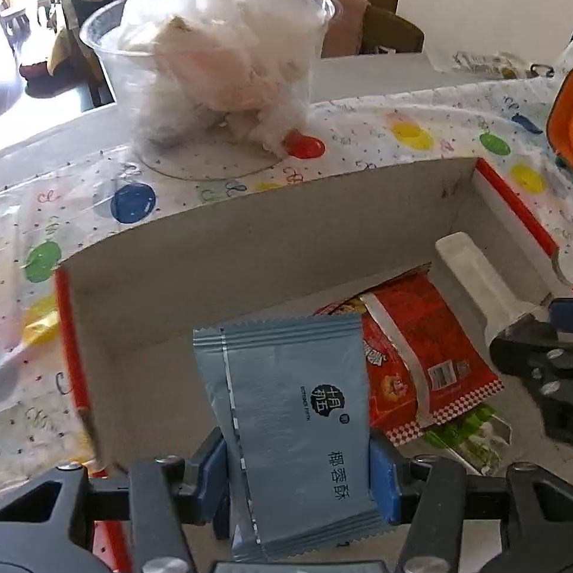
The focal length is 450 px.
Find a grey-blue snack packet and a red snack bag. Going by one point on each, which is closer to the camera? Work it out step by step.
Grey-blue snack packet: at (287, 384), depth ≈ 14.5 cm
Red snack bag: at (428, 376), depth ≈ 25.5 cm
Depths: 14.5 < 25.5
Closer to the camera: grey-blue snack packet
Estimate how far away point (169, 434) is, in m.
0.277
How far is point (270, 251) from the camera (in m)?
0.279
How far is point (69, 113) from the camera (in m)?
1.746
